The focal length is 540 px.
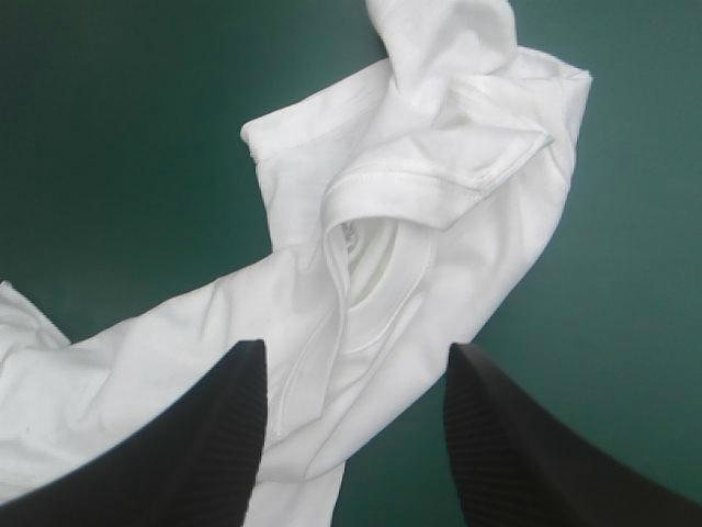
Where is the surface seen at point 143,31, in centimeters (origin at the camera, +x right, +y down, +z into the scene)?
(-11.6, -11.6, 30.7)

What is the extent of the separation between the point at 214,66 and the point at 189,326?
0.144m

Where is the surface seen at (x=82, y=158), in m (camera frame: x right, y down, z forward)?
(-0.153, -0.046, 0.313)

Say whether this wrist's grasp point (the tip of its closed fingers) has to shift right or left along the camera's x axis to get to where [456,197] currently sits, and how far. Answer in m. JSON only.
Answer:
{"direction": "right", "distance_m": 0.048}

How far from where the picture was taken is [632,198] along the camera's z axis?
269 mm

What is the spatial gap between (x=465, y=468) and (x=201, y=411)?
51 millimetres

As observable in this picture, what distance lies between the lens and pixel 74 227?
0.314 m

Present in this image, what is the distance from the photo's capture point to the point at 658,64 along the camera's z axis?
0.266 metres

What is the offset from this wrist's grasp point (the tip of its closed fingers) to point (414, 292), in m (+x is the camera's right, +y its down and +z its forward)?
(0.032, -0.004, 0.155)

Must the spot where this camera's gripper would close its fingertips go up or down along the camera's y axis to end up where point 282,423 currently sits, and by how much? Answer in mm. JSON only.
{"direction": "down", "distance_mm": 65}

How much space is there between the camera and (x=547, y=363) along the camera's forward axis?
10.84 inches

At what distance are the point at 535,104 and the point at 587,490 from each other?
22.1cm

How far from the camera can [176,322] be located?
301 mm

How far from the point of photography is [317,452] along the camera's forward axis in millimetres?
286

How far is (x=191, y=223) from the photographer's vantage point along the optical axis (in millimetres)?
304

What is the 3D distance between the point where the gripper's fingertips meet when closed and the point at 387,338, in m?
0.160

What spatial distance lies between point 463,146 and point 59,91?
0.232 meters

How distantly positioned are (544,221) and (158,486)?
233mm

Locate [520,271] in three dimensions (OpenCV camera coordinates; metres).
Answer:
(0.081, 0.016, 0.258)

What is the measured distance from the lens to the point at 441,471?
0.284 metres

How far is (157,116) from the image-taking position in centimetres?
30.6
